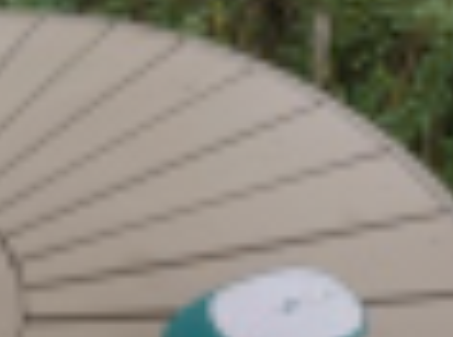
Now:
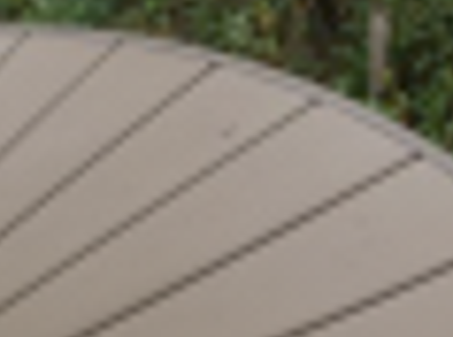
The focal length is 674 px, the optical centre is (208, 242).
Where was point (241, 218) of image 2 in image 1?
[202, 135]
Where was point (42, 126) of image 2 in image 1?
[63, 78]
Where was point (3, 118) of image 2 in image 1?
[34, 73]
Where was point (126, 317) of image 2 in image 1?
[130, 186]
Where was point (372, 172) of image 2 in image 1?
[290, 112]
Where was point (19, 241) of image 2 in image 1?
[56, 145]
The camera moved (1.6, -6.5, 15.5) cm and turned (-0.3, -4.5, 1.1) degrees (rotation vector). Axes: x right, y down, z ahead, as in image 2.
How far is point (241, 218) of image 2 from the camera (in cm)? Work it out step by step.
Same point in image 1: (202, 135)
Lens distortion: small
With the camera's turn undone = (202, 135) rotated by (0.3, 4.5, -1.1) degrees = (253, 131)
Parallax in y = 131 - 218 = -87 px
Pixels from centre = 131 - 242 = -111 px
Depth = (focal length · move down - pixels from centre · move ahead) / parallax = (674 · (-6.5) - (-111) · 15.5) / (-87) = (-4381 - (-1720.5)) / (-87) = -2660.5 / (-87) = 30.6 cm
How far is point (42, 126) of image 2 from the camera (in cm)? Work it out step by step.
Same point in image 1: (63, 78)
Lens distortion: too large to triangulate
Depth ≈ 35.8 cm
